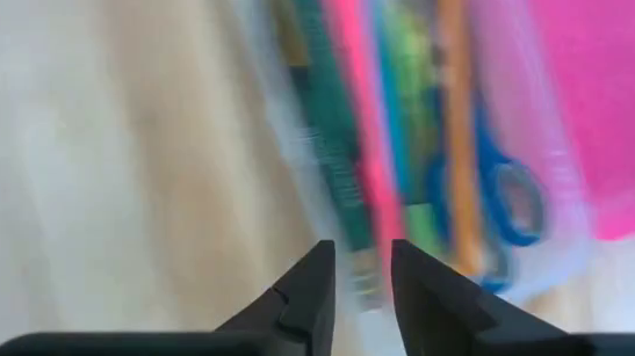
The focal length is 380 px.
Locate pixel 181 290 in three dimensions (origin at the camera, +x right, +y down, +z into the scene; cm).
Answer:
(-6.0, 5.0, 16.5)

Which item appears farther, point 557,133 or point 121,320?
point 557,133

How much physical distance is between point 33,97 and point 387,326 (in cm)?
18.9

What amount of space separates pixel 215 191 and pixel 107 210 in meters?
0.044

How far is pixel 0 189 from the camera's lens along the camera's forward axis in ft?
0.492

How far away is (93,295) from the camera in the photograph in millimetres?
156

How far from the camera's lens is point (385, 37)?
18.1cm

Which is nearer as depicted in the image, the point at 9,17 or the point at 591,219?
the point at 9,17

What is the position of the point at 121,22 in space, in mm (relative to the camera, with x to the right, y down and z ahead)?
(-84, -67, 165)

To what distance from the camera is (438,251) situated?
0.169 m

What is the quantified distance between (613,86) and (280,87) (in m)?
0.211

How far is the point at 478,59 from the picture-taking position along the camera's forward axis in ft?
0.616

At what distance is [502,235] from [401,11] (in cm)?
11.8

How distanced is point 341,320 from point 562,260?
0.112m

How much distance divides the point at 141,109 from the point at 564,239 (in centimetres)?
20.8

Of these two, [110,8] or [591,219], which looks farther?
[591,219]

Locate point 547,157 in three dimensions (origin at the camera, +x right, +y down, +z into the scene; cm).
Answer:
(11.7, -1.1, 18.8)

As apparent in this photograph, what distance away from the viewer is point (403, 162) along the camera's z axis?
175mm

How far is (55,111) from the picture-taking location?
0.157 metres

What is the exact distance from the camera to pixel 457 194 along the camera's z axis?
163 millimetres

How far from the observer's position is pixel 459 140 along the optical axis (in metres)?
0.167
